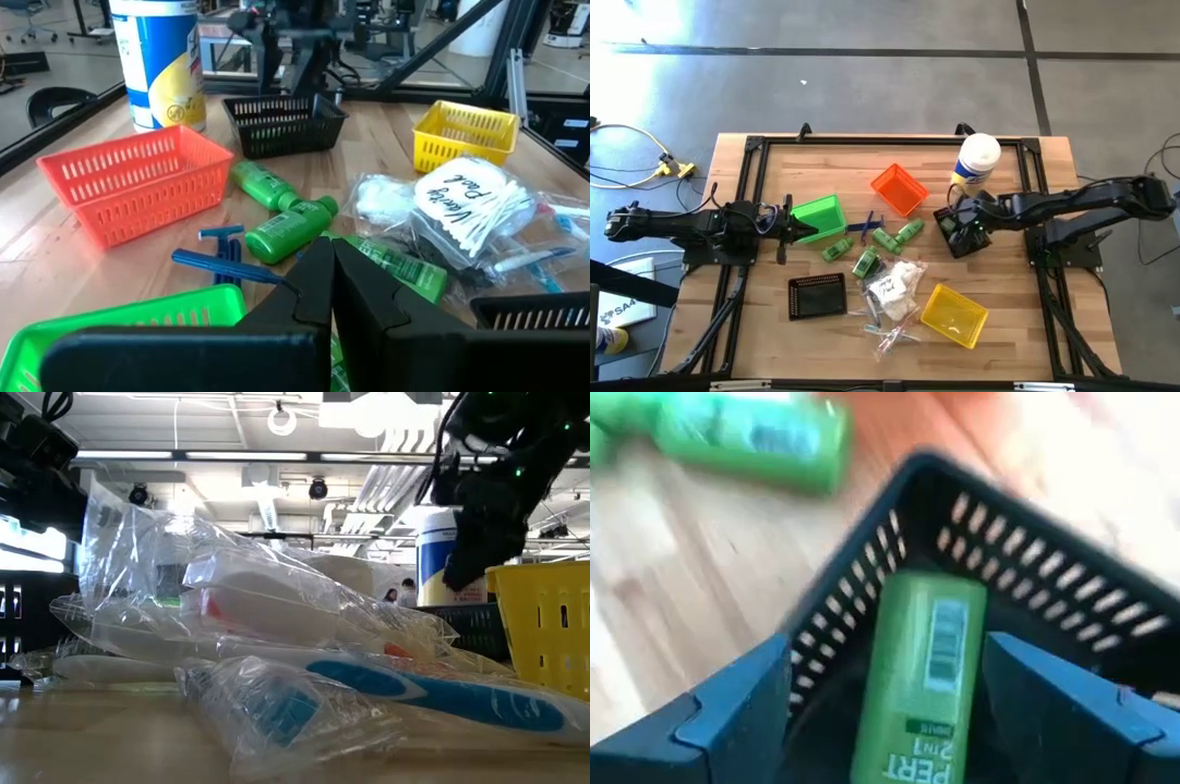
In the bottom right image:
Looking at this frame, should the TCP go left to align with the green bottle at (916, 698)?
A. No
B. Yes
A. No

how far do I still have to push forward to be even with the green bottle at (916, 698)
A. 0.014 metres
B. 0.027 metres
B. 0.027 metres

